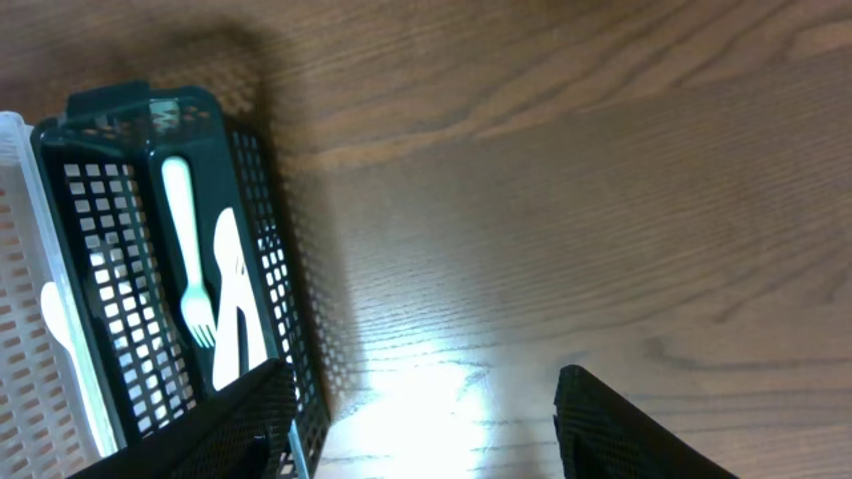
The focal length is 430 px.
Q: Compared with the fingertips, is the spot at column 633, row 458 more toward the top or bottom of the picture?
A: bottom
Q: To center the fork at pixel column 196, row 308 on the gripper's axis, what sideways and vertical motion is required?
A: left: 0.184 metres, down: 0.125 metres
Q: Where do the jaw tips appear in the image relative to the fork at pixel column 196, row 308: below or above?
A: below
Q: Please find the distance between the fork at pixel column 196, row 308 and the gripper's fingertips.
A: approximately 0.312 metres
